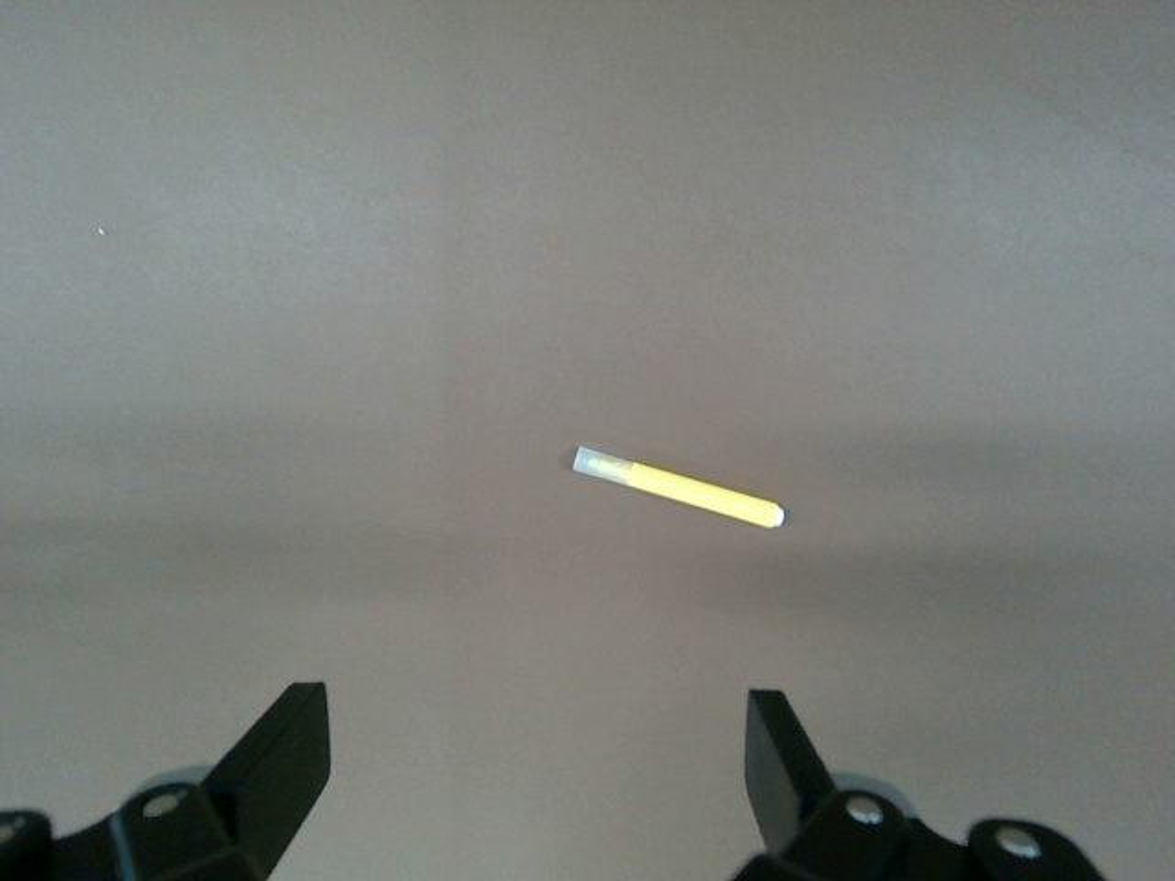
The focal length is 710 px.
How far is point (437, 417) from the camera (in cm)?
44.3
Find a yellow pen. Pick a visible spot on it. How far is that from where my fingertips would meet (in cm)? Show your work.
Where the fingertips would meet: at (545, 701), depth ≈ 16.4 cm
Yellow pen: at (678, 489), depth ≈ 43.4 cm
Ahead = object depth − fingertip depth = 43.4 − 16.4 = 27.0 cm
Right of the fingertips ≈ 6.3 cm
Down from the fingertips ≈ -3.2 cm
Straight-line distance = √(ahead² + right² + down²) = √(27.0² + 6.3² + (-3.2)²) = 27.9 cm
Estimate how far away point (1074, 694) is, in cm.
44.5
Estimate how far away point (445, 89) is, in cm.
40.6
